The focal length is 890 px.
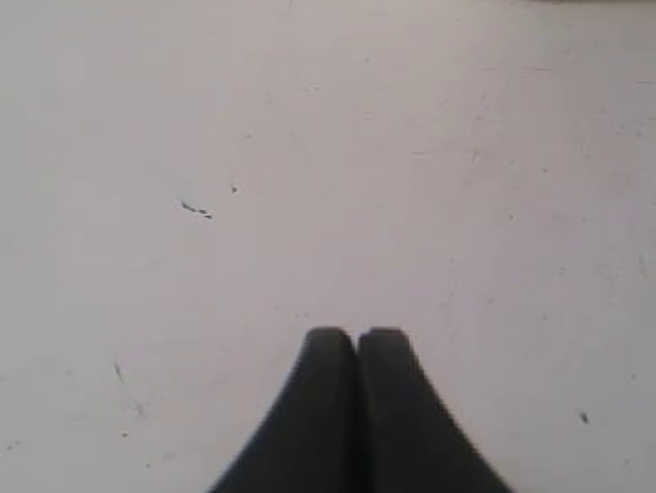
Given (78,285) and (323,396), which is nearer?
(323,396)

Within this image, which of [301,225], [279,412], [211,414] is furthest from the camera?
[301,225]

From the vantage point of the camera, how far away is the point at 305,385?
0.101 meters

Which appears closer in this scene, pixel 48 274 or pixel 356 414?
pixel 356 414

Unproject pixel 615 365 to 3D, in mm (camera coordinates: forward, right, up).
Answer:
(266, 84, -34)

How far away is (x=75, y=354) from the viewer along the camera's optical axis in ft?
0.887

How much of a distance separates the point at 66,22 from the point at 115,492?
22.7 centimetres

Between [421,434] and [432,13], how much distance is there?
13.00 inches

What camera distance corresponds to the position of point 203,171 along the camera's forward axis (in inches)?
12.74

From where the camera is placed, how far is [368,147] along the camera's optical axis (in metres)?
0.332

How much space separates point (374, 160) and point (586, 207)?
0.077 m

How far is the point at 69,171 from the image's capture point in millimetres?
324

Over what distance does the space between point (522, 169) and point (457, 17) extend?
0.335 ft

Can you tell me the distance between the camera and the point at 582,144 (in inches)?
13.11

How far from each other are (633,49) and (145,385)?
0.811 feet

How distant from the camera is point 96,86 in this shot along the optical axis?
14.09 inches

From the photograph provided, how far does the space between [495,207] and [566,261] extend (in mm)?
32

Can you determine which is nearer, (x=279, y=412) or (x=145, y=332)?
(x=279, y=412)

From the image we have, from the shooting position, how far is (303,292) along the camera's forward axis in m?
0.285

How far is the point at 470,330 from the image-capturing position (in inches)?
10.79

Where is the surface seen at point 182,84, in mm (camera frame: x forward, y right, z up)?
(359, -59, 66)

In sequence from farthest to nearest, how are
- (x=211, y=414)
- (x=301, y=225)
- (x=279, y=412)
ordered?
(x=301, y=225), (x=211, y=414), (x=279, y=412)

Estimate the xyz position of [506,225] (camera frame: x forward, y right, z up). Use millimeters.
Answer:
(304, 61, 7)
